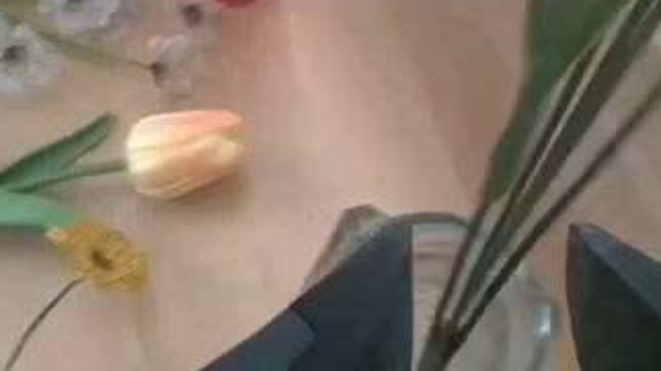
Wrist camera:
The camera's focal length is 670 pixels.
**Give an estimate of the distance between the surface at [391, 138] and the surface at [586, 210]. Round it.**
9 centimetres.

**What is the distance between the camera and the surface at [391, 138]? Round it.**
30 centimetres.

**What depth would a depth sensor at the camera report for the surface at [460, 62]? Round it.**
32 centimetres.

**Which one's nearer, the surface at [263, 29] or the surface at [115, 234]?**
The surface at [115, 234].

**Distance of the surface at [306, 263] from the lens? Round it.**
27 centimetres.

